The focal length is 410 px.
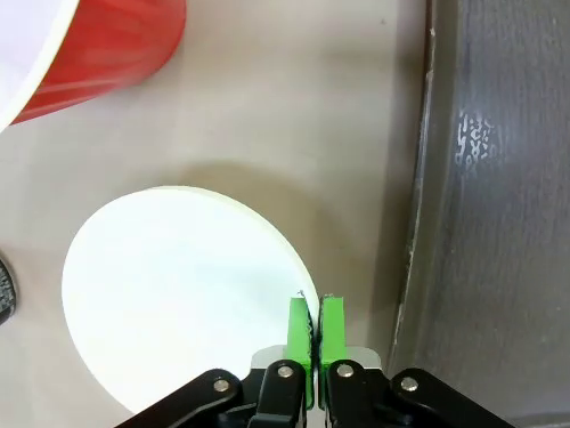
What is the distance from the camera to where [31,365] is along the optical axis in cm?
23.9

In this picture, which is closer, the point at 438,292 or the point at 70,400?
the point at 438,292

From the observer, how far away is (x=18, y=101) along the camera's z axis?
0.074 meters

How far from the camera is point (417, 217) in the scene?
0.173 m

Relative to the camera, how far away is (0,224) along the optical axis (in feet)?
0.688

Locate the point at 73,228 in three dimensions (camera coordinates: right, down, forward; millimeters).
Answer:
(-114, 8, 202)

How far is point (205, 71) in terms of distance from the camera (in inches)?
6.75

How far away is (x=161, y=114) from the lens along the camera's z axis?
17.9 cm

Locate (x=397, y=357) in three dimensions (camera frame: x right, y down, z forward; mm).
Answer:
(55, 71, 190)

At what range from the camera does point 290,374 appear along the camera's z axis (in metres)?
0.105

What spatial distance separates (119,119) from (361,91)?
11.3cm

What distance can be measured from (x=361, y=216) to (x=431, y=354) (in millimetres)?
81

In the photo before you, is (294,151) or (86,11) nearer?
(86,11)

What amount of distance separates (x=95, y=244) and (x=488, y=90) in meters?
0.175

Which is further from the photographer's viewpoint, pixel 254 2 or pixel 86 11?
pixel 254 2

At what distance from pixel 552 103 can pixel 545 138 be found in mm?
16

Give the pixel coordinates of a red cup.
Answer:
(45, 30)

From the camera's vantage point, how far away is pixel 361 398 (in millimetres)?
92
